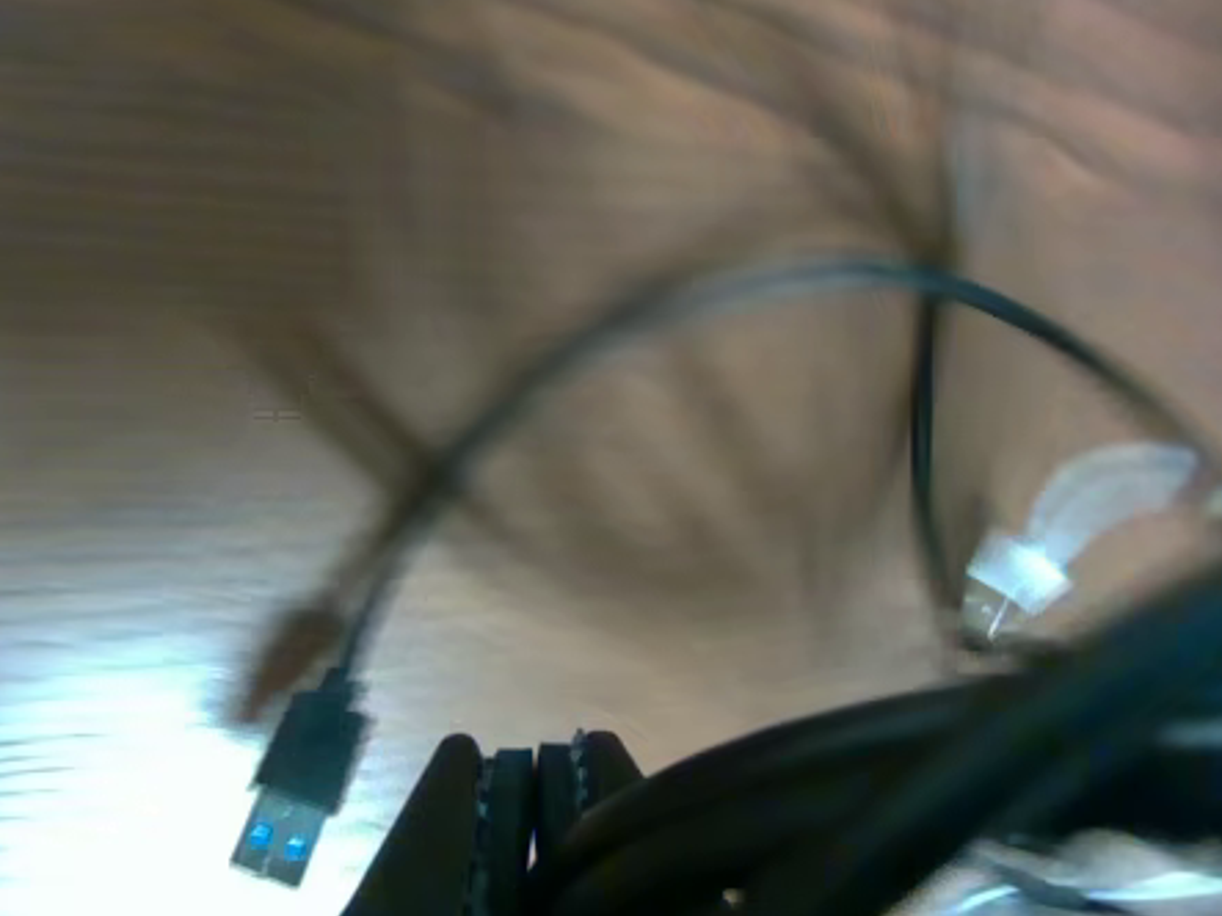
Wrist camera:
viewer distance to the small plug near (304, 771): 0.17 meters
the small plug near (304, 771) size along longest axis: 0.04 meters
